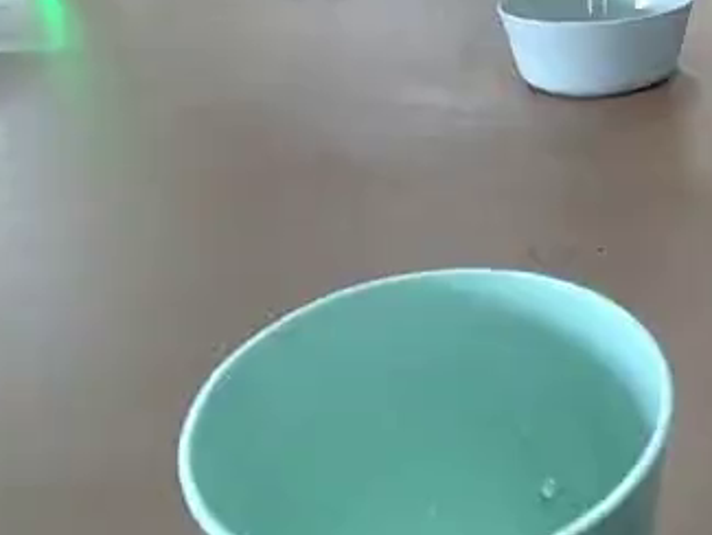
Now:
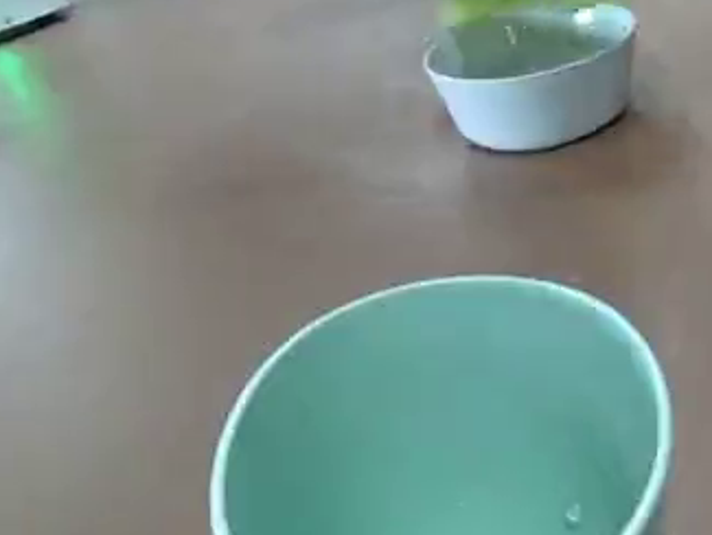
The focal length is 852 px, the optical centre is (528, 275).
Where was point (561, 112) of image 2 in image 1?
[619, 62]
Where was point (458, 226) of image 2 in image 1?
[521, 146]
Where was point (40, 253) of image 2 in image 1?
[115, 140]
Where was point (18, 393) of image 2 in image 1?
[111, 237]
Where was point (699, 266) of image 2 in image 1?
out of view
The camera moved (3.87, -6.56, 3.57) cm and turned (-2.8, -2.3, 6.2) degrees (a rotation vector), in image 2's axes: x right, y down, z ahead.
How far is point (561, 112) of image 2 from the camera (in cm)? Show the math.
Match in image 1: (619, 62)
Lens distortion: small
Corrected for the turn = (619, 62) rotated by (2.8, 2.3, -6.2) degrees = (629, 5)
Parallax in y = 5 - 112 = -107 px
Pixels from centre = 5 - 275 = -270 px
Depth = (focal length · move down - pixels from centre · move ahead) / parallax = (852 · (-6.56) - (-270) · 3.57) / (-107) = (-5589.12 - (-963.9)) / (-107) = -4625.22 / (-107) = 43.2 cm
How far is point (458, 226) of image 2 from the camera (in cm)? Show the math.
Match in image 1: (521, 146)
Lens distortion: small
Corrected for the turn = (521, 146) rotated by (2.8, 2.3, -6.2) degrees = (539, 103)
Parallax in y = 103 - 226 = -123 px
Pixels from centre = 103 - 275 = -172 px
Depth = (focal length · move down - pixels from centre · move ahead) / parallax = (852 · (-6.56) - (-172) · 3.57) / (-123) = (-5589.12 - (-614.04)) / (-123) = -4975.08 / (-123) = 40.4 cm
